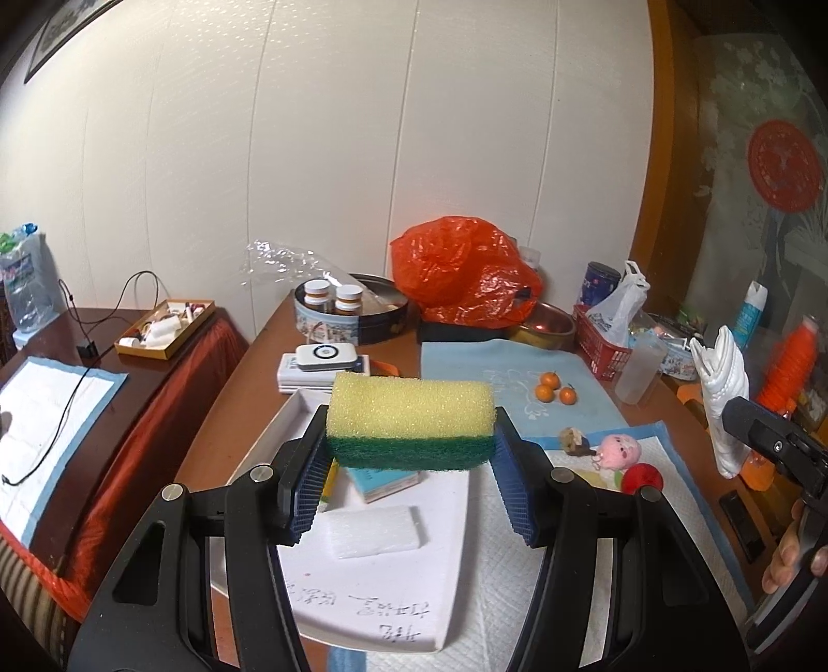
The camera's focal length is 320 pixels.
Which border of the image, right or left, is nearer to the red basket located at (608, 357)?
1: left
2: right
2
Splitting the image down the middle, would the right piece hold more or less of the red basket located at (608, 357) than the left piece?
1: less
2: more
2
